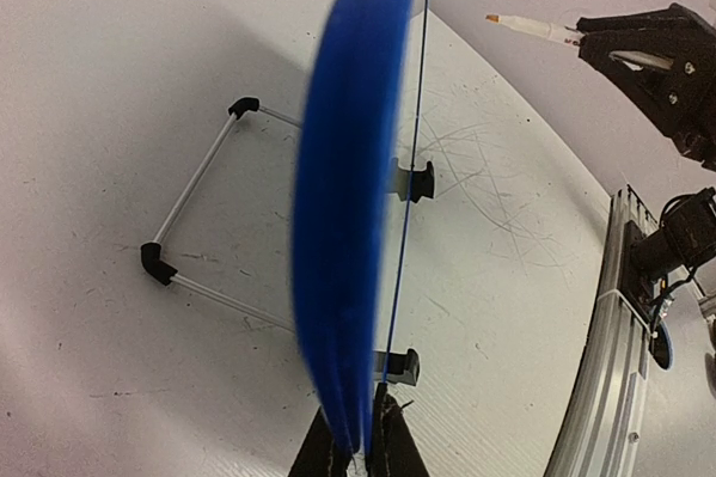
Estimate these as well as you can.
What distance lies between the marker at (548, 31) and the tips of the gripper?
196 mm.
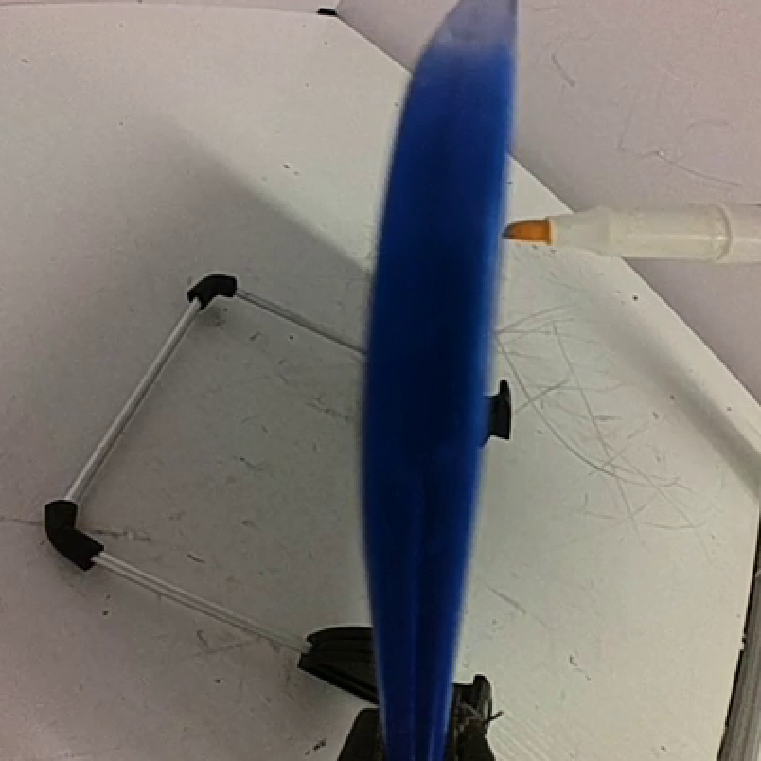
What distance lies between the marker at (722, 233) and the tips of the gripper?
91 mm.
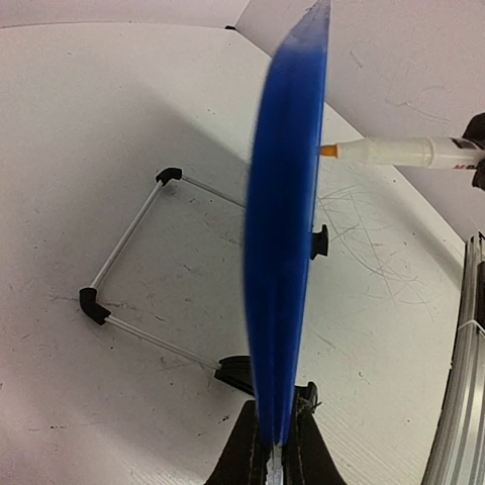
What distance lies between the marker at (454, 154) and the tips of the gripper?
94 mm.
